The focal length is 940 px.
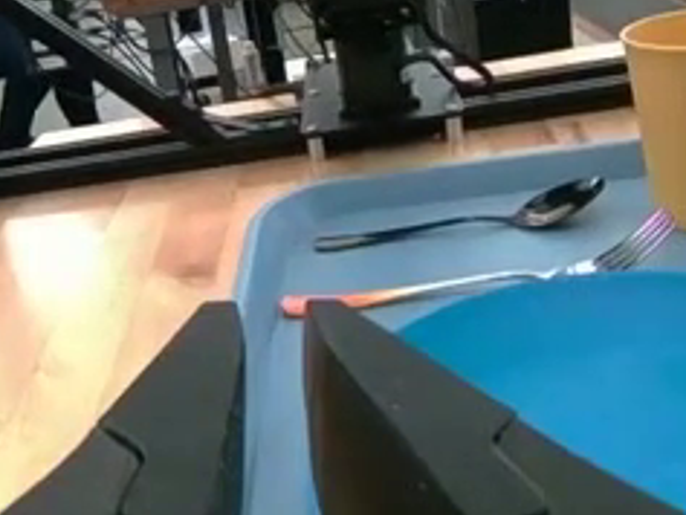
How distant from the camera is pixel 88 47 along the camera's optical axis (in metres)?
0.728

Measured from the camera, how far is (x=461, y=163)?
2.051 ft

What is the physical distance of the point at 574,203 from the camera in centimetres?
58.1

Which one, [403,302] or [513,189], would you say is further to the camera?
[513,189]

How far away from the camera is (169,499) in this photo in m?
0.062

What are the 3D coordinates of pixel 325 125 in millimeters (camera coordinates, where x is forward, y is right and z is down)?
(749, -16, -105)

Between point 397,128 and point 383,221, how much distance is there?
152mm

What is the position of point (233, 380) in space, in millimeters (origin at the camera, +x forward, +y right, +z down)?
(84, -10, 11)

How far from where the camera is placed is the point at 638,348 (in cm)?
43.8

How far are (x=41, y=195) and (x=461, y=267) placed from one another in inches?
15.58

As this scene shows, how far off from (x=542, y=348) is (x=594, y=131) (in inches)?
12.00

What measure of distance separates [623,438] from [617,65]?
1.540 ft

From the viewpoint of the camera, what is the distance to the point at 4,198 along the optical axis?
2.549 feet

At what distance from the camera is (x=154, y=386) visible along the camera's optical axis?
0.080 m

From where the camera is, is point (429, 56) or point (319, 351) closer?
point (319, 351)

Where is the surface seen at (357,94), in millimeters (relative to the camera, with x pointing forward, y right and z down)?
(766, 9, -133)

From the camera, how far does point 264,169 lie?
74.2cm

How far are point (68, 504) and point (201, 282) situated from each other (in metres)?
0.520

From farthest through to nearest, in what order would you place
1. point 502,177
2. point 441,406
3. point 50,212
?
point 50,212
point 502,177
point 441,406

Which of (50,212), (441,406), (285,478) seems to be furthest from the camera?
(50,212)

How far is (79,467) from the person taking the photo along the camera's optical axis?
6.5cm

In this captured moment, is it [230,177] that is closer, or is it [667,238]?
[667,238]

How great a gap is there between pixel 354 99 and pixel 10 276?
310 millimetres
